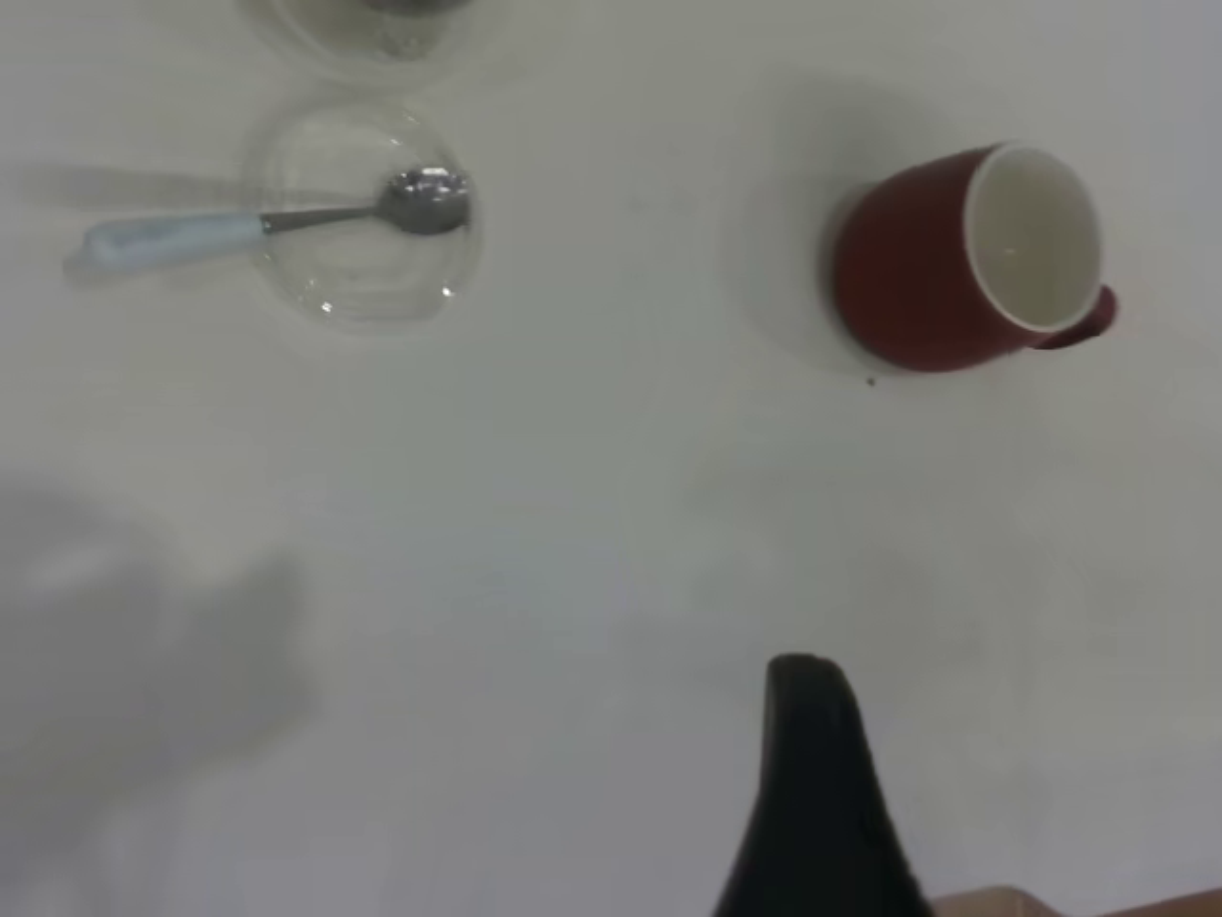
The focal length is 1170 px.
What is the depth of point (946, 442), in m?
0.561
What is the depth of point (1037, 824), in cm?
57.1
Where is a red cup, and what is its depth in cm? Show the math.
Position in the image: (936, 268)
Endpoints: (940, 159), (988, 361)
Size in pixels = sqrt((988 - 940)^2 + (361 - 159)^2) = 208 px
Actual size ≈ 8.9 cm
Distance = focal length * actual size / size in pixels = 1170 * 8.9 / 208 = 50.1 cm
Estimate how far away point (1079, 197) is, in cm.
49.6
